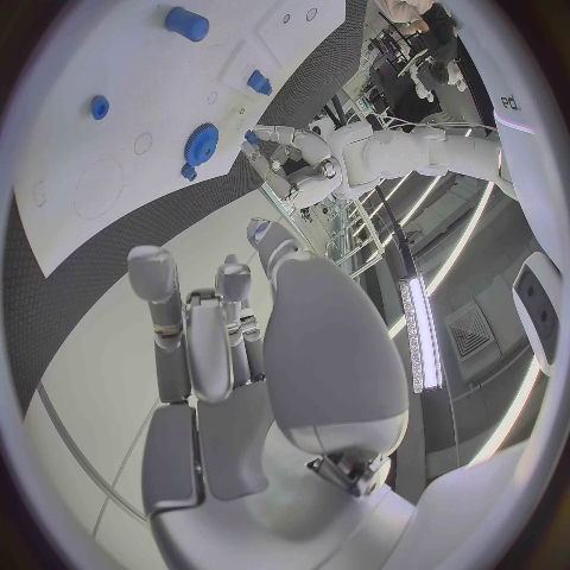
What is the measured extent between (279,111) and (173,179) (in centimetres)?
28.9

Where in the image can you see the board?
[107,131]

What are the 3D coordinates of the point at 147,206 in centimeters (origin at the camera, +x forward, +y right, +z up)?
(19.2, -21.0, 10.0)

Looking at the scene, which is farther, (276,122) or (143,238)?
(276,122)

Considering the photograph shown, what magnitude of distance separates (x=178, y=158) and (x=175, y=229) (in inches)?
7.11

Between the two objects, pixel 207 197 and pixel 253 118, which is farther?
pixel 207 197

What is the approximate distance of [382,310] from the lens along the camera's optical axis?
6.910 ft

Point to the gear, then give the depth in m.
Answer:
(202, 141), 0.188 m

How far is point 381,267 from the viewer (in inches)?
97.71

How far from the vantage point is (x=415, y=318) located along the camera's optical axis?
0.474 meters

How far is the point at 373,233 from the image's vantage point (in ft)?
3.796

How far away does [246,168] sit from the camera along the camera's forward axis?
0.444 meters

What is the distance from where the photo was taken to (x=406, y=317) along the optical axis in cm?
49.0

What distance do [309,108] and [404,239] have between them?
0.575 m

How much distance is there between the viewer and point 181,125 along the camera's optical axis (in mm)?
143

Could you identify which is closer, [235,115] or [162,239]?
[235,115]

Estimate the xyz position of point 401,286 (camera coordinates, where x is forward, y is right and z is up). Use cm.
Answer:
(54.6, 50.3, -0.7)

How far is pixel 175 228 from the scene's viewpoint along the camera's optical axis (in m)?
0.325

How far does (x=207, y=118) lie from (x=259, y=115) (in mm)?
148
